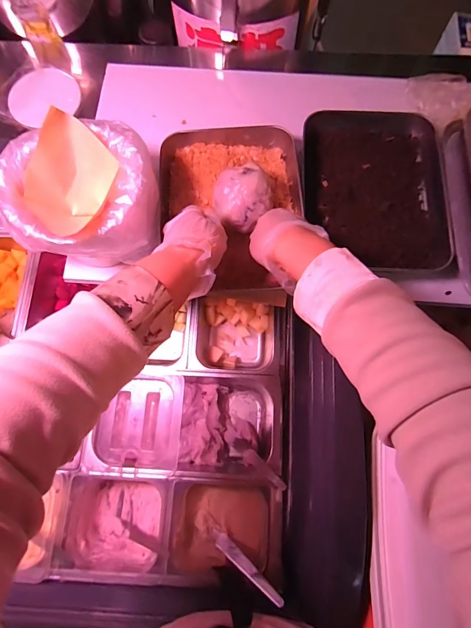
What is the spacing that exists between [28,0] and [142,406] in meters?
0.701

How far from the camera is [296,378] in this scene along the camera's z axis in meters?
0.550

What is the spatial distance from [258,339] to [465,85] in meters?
0.555

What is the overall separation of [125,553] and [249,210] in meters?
0.603

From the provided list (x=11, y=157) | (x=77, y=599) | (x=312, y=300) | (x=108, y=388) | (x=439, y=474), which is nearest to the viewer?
(x=439, y=474)

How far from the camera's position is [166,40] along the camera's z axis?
0.660m

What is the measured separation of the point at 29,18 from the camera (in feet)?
1.934

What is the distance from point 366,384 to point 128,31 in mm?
823

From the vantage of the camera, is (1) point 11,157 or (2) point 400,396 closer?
(2) point 400,396

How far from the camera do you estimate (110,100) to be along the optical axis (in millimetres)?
577

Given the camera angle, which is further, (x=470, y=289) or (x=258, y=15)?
(x=258, y=15)

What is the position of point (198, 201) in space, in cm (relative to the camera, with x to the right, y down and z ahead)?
(-5.4, -16.3, 49.8)

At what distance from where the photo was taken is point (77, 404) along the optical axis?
0.247 m

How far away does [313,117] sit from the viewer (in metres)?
0.537

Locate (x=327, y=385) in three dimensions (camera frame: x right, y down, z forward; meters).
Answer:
(0.126, 0.097, 0.468)

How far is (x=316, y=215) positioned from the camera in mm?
503

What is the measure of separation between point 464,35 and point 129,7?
1006 millimetres

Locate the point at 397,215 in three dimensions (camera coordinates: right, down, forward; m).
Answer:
(0.230, -0.140, 0.486)

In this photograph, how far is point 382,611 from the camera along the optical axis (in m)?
0.421

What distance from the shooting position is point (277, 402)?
1.970 feet

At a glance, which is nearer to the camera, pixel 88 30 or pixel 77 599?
pixel 77 599

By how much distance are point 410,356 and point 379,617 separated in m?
0.392

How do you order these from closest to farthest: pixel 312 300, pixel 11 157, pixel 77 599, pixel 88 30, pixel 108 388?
pixel 108 388, pixel 312 300, pixel 11 157, pixel 77 599, pixel 88 30
